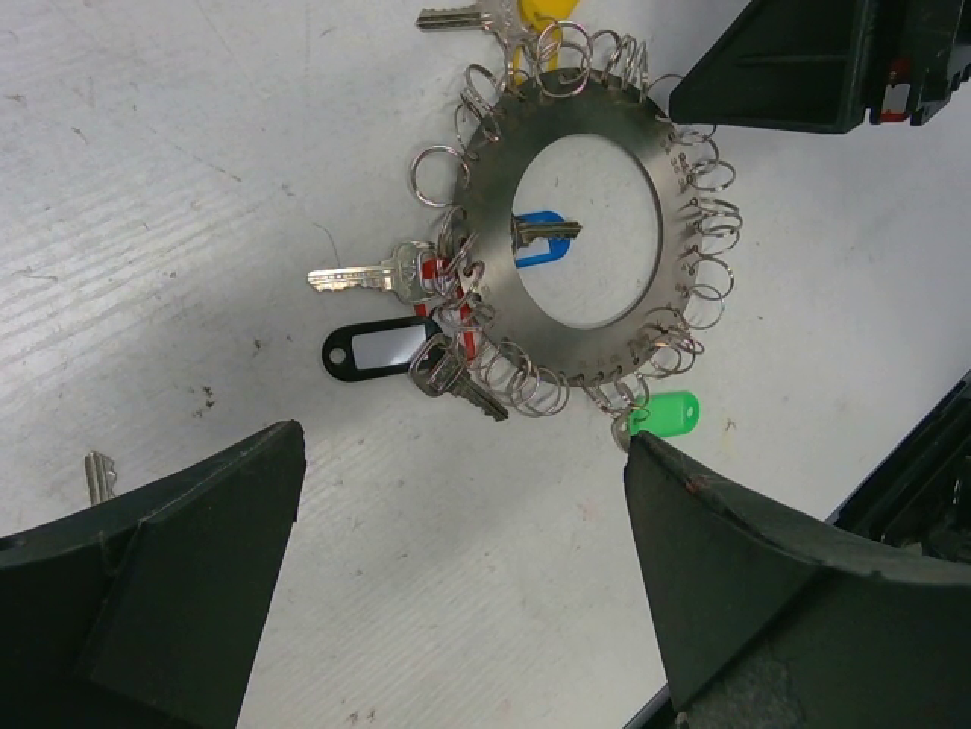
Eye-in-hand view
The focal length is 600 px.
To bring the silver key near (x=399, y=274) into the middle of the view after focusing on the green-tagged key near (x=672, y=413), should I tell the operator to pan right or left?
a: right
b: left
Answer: b: left
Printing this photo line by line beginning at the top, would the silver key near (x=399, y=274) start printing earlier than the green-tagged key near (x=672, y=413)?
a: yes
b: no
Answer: a: yes
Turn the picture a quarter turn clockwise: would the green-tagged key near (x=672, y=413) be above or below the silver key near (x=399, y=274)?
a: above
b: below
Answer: b: below
